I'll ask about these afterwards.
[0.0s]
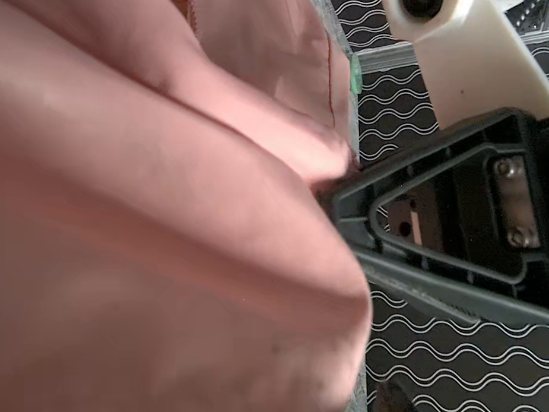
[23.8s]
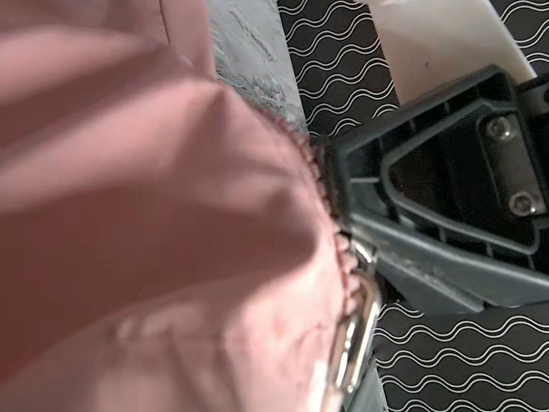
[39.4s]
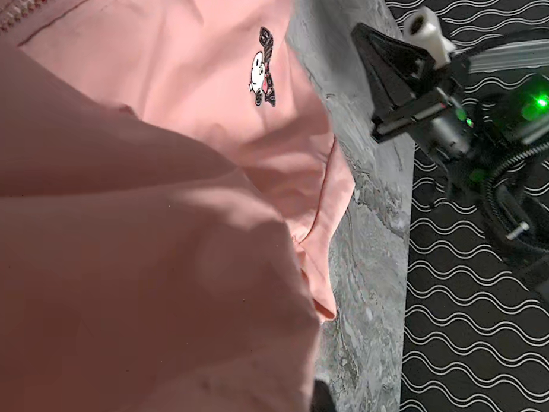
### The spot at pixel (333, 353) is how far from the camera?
20.3 in

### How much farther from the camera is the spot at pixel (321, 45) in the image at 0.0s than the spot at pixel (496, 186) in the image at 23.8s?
11.2 in

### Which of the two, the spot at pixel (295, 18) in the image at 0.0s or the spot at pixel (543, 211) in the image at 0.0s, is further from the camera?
the spot at pixel (295, 18) in the image at 0.0s

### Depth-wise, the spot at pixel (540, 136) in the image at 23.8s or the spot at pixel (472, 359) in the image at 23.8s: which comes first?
the spot at pixel (540, 136) in the image at 23.8s

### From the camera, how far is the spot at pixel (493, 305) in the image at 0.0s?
4.8 in

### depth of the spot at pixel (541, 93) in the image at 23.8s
4.7 in

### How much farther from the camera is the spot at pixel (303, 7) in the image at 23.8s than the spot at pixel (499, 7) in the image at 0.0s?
23.3 in

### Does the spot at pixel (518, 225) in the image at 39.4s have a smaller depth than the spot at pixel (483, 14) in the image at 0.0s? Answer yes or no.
no

